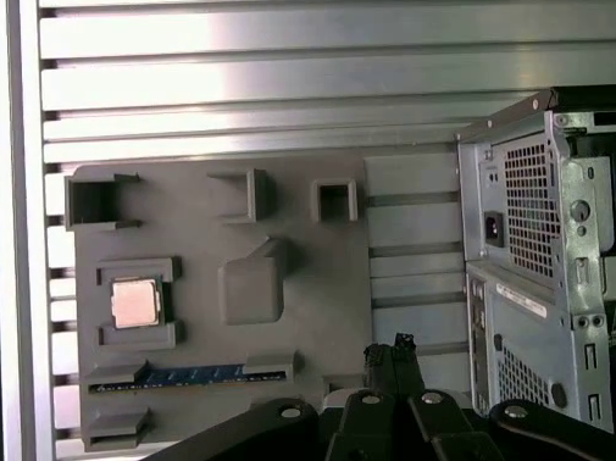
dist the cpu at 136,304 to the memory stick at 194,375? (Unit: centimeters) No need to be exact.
7 centimeters.
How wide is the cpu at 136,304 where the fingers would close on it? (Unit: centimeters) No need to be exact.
4 centimeters.
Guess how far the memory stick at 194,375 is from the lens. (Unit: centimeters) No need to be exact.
35 centimeters.
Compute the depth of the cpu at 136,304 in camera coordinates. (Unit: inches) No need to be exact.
14 inches.
